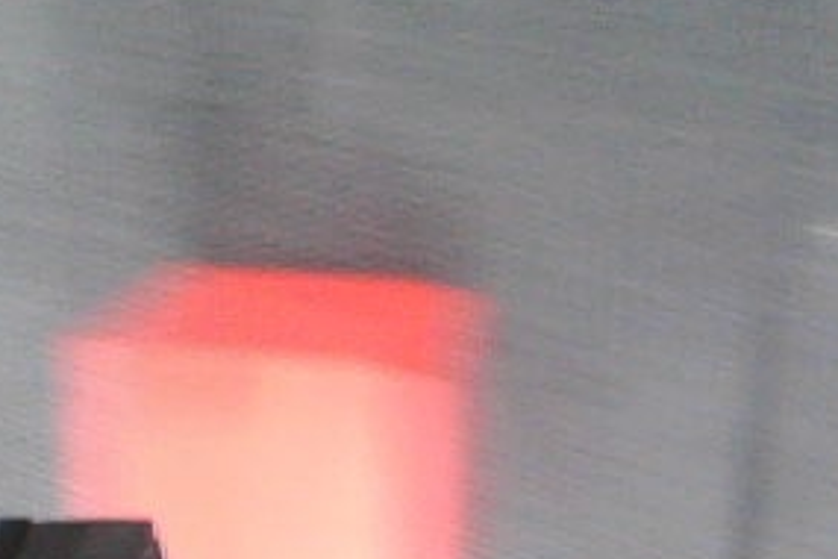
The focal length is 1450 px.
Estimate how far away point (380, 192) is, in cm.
17.1
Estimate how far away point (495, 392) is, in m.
0.18
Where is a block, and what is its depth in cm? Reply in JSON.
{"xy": [283, 475], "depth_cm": 14.4}
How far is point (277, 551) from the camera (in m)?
0.15
